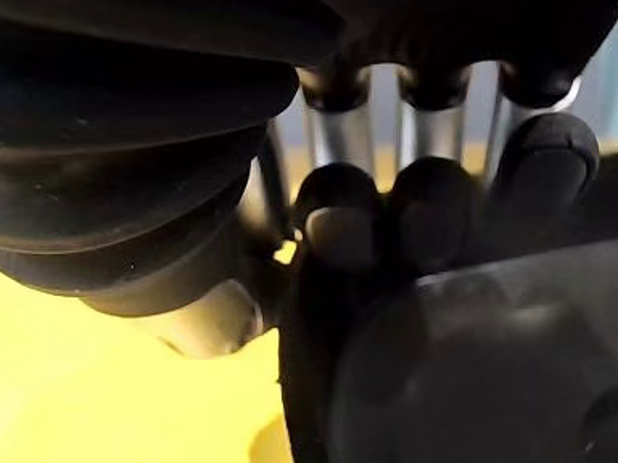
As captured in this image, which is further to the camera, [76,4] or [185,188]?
[185,188]

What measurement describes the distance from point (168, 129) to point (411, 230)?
6.8cm

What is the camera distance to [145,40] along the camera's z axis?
4.9cm

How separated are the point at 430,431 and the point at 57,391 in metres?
0.116

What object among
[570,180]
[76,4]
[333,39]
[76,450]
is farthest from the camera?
[76,450]

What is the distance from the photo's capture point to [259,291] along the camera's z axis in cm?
10.8

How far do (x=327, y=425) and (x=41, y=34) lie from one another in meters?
0.096

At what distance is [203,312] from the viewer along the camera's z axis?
97 mm

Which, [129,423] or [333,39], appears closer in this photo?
[333,39]

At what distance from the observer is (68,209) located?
0.196ft

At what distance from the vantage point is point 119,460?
12.9 centimetres

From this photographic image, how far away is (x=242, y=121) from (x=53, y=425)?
0.407ft

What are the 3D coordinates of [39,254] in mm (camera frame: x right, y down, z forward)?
(-36, 3, 70)

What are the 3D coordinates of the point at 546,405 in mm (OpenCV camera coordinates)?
(62, 45, 120)

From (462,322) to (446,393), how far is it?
0.023 meters

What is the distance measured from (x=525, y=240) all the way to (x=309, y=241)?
0.051 metres

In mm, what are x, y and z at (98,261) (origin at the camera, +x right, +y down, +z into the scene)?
(-30, 4, 74)

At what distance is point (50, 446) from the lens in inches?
5.40

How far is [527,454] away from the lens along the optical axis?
111mm

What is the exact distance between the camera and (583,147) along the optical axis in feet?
0.295

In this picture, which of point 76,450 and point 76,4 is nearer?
point 76,4

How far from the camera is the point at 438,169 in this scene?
10.7 centimetres

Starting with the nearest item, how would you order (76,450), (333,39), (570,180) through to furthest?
(333,39) < (570,180) < (76,450)
